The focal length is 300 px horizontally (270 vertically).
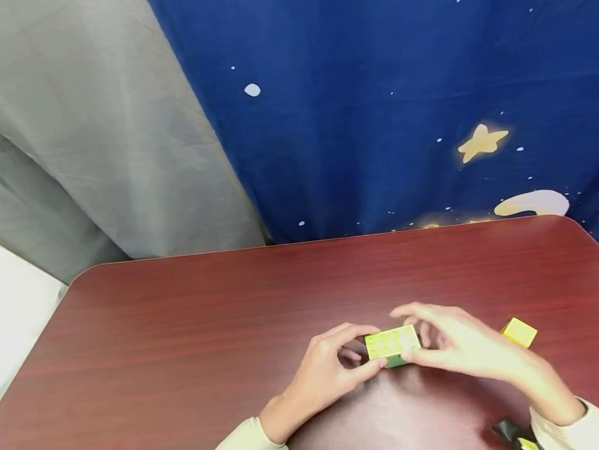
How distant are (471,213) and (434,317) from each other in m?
0.330

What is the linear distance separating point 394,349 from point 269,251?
0.330 meters

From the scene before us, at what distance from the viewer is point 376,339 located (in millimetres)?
355

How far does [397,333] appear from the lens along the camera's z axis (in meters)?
0.350

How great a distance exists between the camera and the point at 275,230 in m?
0.578

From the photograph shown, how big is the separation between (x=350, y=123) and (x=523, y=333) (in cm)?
39.3

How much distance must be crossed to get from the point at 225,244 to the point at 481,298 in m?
0.475

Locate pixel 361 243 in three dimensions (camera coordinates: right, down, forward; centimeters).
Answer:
(12.1, 4.1, 57.0)

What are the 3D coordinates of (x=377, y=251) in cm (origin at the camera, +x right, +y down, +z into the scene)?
(14.8, 5.5, 54.3)

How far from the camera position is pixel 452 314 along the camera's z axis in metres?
0.311

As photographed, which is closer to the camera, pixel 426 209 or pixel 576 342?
pixel 576 342

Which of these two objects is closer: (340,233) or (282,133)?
(282,133)

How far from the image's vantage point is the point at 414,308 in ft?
1.118

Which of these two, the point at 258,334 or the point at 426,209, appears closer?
the point at 258,334

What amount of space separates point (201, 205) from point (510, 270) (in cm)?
54.6

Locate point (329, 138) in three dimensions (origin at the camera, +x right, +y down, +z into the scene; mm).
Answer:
(42, -134, 411)

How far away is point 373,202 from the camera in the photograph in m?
0.515

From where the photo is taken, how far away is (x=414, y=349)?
1.040 ft

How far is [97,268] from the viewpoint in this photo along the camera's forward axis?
624 millimetres

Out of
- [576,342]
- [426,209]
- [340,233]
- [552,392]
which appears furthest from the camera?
[340,233]

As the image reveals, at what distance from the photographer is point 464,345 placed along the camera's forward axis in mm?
285

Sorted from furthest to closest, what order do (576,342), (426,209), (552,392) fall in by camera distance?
(426,209)
(576,342)
(552,392)

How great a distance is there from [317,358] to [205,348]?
208mm
